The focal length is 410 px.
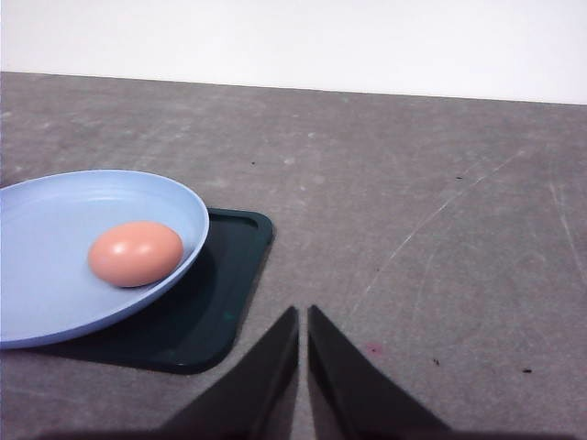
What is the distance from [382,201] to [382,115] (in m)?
0.246

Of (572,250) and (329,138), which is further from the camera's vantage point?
(329,138)

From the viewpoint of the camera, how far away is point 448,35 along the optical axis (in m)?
0.637

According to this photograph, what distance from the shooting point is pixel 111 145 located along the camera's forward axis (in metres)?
0.498

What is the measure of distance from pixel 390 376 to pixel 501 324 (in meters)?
0.090

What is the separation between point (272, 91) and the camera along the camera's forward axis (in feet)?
2.278

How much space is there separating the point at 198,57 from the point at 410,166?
431 millimetres

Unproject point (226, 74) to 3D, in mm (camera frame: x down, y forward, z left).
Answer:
(-247, 711, 129)

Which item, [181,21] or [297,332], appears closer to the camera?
[297,332]

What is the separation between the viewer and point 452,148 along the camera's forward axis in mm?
514

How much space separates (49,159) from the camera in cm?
46.1

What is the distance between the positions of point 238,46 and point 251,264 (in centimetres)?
49.4

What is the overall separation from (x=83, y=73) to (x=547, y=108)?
2.563 feet

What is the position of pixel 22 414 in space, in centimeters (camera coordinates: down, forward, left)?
(10.2, 21.6, 14.6)

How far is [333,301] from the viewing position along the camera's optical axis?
0.291m

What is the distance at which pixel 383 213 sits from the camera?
0.387 metres

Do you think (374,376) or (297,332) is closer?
(374,376)

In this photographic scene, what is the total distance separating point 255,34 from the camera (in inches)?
26.40

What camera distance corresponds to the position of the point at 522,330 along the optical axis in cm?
27.3

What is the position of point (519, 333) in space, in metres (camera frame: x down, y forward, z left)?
(0.074, 0.270, -0.141)

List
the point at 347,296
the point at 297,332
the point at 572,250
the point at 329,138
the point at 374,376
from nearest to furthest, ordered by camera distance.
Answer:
the point at 374,376 < the point at 297,332 < the point at 347,296 < the point at 572,250 < the point at 329,138

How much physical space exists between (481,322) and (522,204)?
0.587 ft

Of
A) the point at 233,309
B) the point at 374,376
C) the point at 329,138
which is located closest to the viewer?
the point at 374,376
